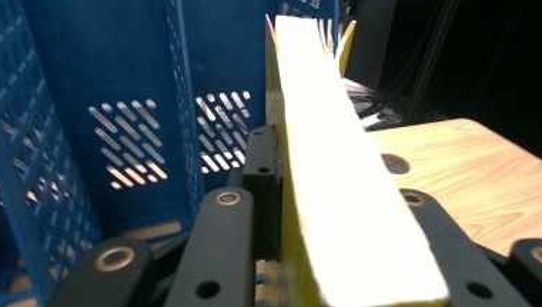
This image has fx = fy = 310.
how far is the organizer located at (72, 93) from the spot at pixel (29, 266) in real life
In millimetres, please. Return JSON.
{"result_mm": 133}

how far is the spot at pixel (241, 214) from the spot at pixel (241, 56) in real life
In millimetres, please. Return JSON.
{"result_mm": 211}

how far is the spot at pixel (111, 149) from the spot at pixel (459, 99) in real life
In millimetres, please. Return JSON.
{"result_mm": 1601}

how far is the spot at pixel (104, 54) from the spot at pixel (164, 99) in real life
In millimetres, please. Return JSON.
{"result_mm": 52}

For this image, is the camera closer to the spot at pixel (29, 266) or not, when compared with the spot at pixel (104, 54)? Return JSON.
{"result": true}

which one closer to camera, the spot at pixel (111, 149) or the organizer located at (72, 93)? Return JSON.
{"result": "organizer located at (72, 93)"}

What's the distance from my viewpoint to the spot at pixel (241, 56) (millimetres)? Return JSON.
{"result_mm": 261}

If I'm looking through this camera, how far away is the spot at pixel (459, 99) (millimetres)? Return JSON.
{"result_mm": 1452}

